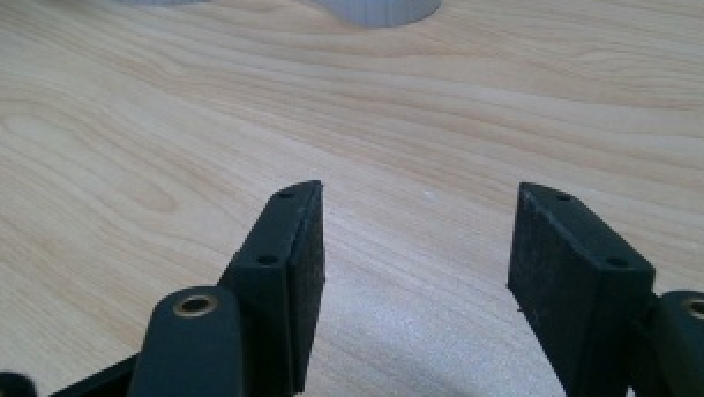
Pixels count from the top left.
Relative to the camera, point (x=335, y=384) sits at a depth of 128 millimeters.
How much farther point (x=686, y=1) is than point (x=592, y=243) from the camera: 163 millimeters.
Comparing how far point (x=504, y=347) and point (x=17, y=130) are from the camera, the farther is point (x=17, y=130).
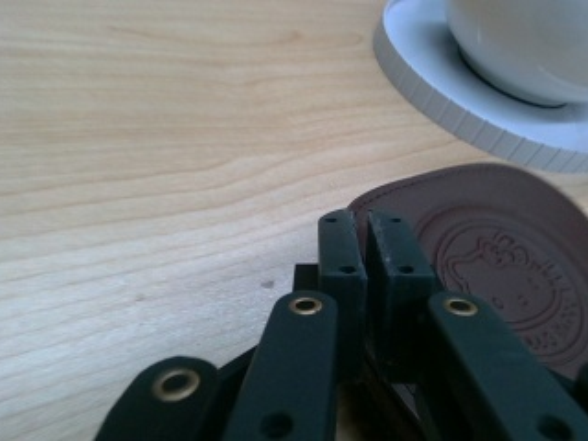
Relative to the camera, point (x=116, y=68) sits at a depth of 179 millimeters.
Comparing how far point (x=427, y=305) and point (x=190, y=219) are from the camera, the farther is point (x=190, y=219).
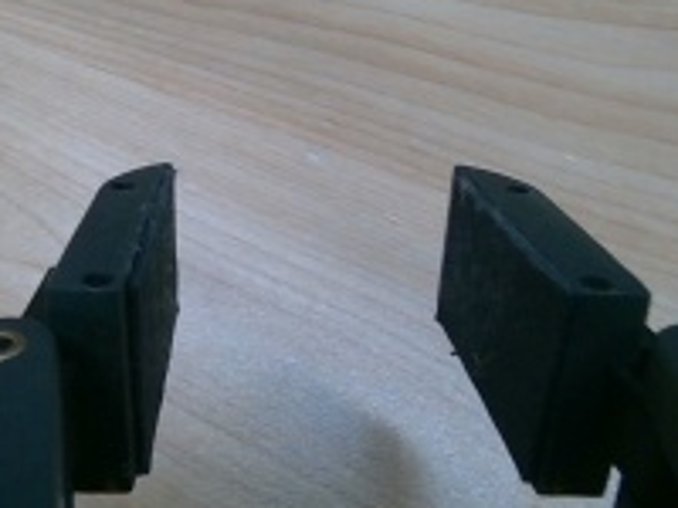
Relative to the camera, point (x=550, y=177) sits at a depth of 161 millimeters.
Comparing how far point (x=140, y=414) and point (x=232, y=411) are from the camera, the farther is point (x=232, y=411).
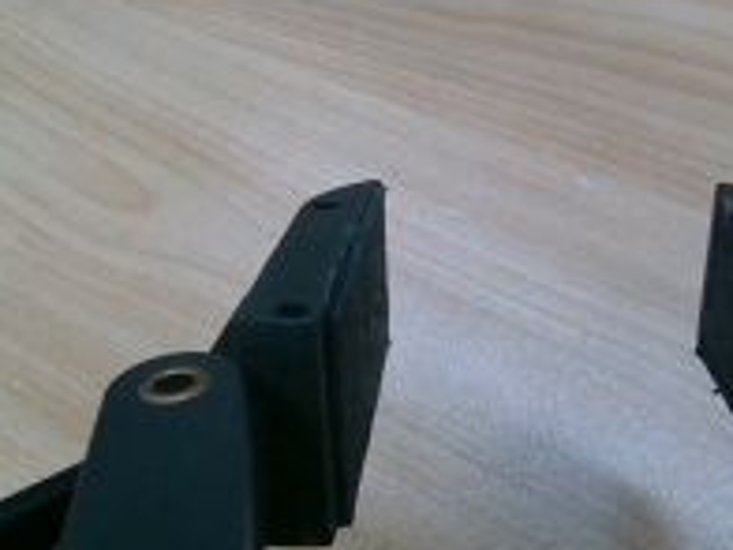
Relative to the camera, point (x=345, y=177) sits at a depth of 166 millimeters.
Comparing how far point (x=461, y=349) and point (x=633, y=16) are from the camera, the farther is point (x=633, y=16).
